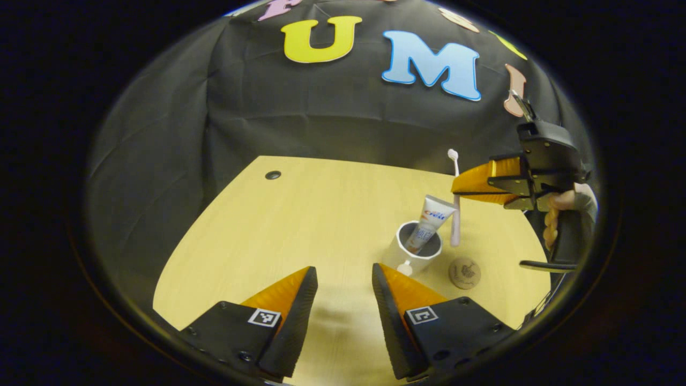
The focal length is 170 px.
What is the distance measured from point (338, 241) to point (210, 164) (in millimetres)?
872

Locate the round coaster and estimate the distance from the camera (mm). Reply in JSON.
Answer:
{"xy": [464, 272], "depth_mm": 287}

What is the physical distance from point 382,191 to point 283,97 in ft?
1.818

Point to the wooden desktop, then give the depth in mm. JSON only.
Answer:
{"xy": [300, 214], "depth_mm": 434}

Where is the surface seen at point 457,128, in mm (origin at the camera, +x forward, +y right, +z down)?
(511, 454, -307)

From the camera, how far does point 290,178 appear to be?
1.893ft

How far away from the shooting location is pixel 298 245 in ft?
1.157

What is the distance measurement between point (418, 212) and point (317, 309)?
38.6 cm

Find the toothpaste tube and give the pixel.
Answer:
(429, 222)

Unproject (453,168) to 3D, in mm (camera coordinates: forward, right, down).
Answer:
(619, 476, -140)

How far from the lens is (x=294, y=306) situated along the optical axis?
3.24 inches

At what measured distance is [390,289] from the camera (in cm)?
10.3

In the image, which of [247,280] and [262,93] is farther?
[262,93]

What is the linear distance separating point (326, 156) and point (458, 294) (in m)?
0.691

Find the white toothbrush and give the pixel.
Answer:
[455, 201]

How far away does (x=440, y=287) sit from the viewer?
270 mm

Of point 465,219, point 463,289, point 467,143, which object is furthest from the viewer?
point 467,143

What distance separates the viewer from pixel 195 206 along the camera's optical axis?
2.241 ft

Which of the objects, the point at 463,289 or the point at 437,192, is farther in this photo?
the point at 437,192

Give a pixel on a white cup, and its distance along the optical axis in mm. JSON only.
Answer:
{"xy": [410, 258], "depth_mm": 235}

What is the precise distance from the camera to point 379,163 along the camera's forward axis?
67.0 centimetres

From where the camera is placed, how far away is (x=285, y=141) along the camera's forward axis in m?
0.665
